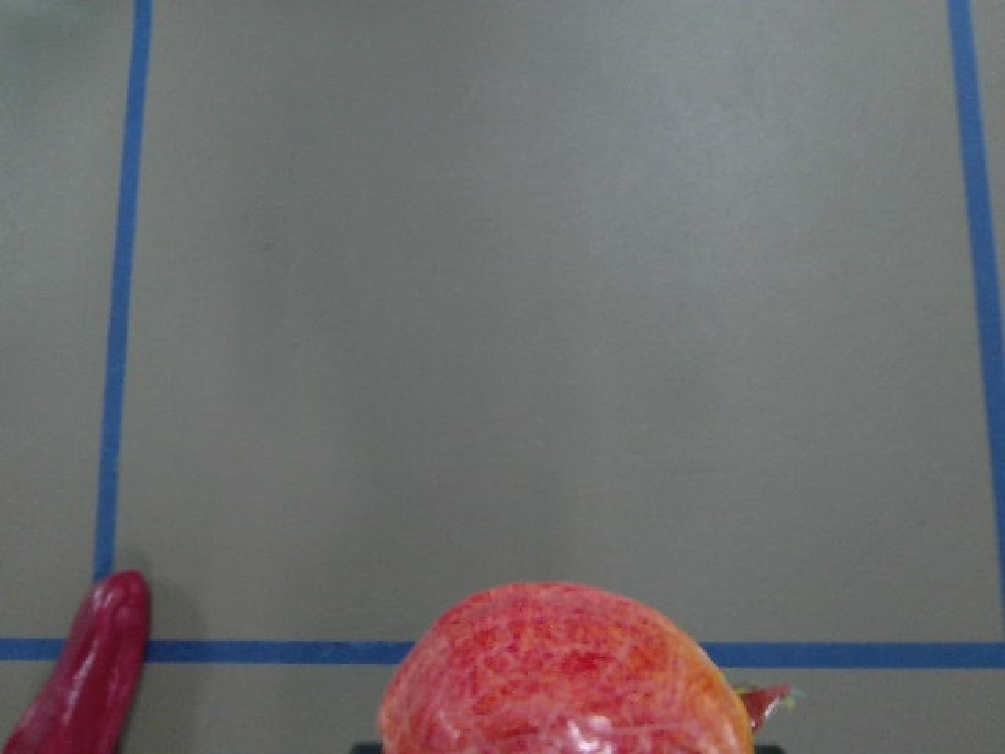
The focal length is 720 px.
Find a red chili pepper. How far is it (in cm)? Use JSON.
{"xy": [79, 713], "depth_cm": 29.9}
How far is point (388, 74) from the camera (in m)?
0.360
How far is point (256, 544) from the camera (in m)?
0.332
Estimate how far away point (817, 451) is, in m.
0.309
